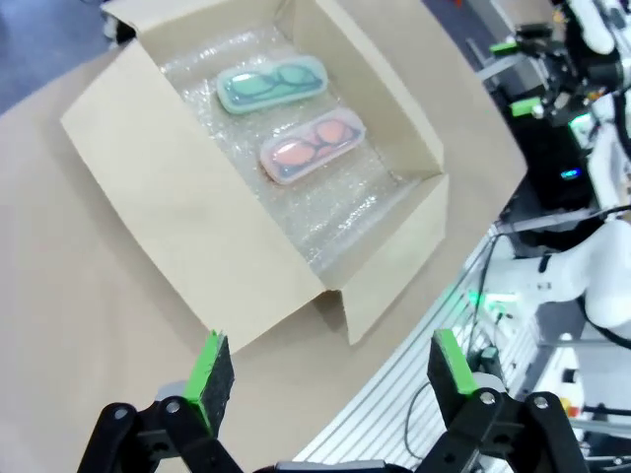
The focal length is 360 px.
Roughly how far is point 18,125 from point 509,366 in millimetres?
1186

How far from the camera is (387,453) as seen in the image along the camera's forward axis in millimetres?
655

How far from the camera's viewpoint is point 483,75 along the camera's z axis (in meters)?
1.58

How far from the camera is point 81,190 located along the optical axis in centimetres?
35.2

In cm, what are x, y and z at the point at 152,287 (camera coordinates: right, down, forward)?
(-18.7, 5.2, 37.9)

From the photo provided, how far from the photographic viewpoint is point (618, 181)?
1.61 metres

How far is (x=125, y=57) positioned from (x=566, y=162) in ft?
8.56

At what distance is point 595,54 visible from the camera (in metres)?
0.29

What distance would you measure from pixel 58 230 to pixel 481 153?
2.507ft

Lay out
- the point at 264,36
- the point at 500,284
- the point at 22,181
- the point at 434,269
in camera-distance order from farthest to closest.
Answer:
the point at 500,284
the point at 434,269
the point at 264,36
the point at 22,181

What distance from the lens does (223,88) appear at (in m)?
0.42

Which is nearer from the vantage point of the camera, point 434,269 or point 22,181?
point 22,181

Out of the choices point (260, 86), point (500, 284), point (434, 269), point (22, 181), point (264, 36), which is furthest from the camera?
point (500, 284)

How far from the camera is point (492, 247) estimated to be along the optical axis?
88.3 cm

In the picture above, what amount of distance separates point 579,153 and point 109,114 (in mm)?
1867

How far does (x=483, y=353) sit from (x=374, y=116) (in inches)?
24.81

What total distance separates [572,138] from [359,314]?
5.377 ft

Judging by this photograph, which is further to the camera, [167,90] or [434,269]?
[434,269]

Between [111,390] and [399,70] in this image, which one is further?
[399,70]

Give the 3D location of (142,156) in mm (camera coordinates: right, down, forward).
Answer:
(-177, -88, 331)

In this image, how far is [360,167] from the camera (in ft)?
1.72

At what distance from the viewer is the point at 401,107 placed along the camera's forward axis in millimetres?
467

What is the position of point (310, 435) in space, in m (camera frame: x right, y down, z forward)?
(-0.007, 0.264, 0.441)
